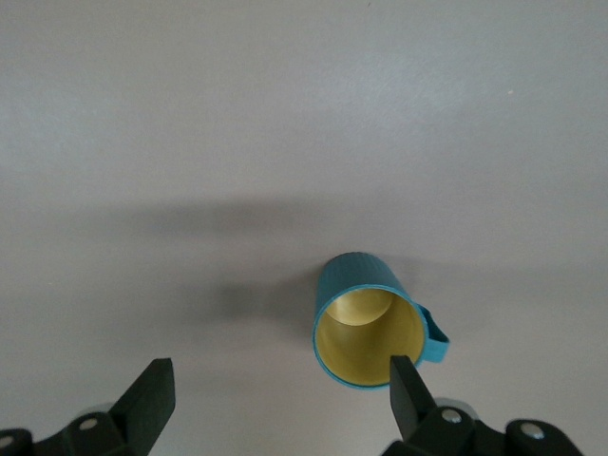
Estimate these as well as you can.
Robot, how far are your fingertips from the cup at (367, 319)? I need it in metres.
0.201 metres in a straight line.
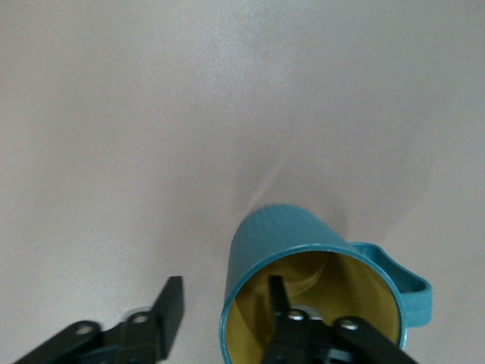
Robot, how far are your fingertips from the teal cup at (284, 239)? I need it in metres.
0.051 metres in a straight line.
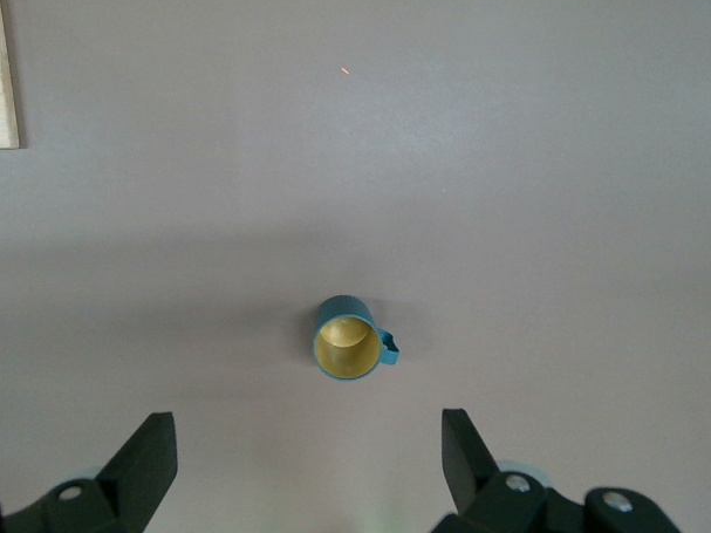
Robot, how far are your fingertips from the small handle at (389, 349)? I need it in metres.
0.401 metres in a straight line.
